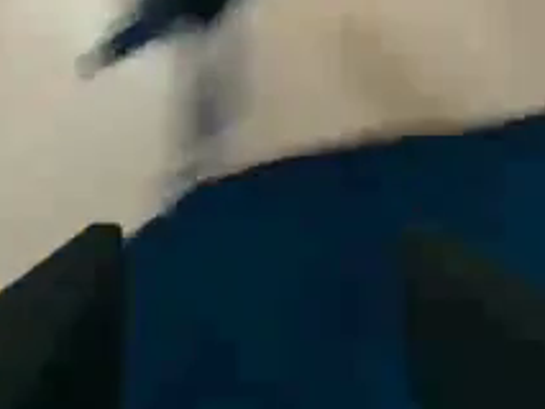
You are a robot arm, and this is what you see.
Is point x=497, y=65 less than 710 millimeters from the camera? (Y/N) Y
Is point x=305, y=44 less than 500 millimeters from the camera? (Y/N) Y
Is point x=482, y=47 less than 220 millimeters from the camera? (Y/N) N
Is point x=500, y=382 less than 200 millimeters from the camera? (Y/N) Y
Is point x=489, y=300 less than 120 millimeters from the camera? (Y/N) Y
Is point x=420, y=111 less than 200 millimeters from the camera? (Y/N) N
